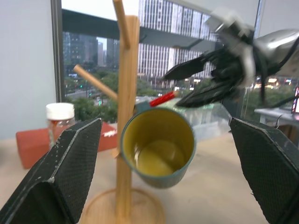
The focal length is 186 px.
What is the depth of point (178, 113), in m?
0.20
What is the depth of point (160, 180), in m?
0.18
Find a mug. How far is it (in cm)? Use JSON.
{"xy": [159, 147], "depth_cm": 24.1}
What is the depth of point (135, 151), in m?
0.23
